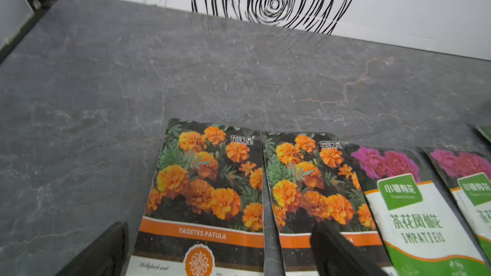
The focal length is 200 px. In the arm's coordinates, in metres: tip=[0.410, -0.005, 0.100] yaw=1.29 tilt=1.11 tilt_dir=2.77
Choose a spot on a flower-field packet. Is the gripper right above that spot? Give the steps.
Flower-field packet: at (200, 239)
Spot straight below the gripper: (200, 248)
Gap right in the picture ~ -0.001 m
Gap up in the picture ~ 0.006 m
Picture right, in the arm's axes = (cos(yaw), sin(yaw)) = (cos(1.29), sin(1.29)) = (0.277, 0.961)
Picture up, in the arm's axes = (-sin(yaw), cos(yaw)) = (-0.961, 0.277)
Move = gap right * picture right + gap up * picture up = -0.001 * (0.277, 0.961) + 0.006 * (-0.961, 0.277) = (-0.006, 0.001) m
Goal = tip + move = (0.410, -0.005) + (-0.006, 0.001) = (0.404, -0.004) m
Length of the move = sqrt((-0.006)**2 + 0.001**2) = 0.006 m
Lined up (within 0.02 m)? 0.006 < 0.02, so yes
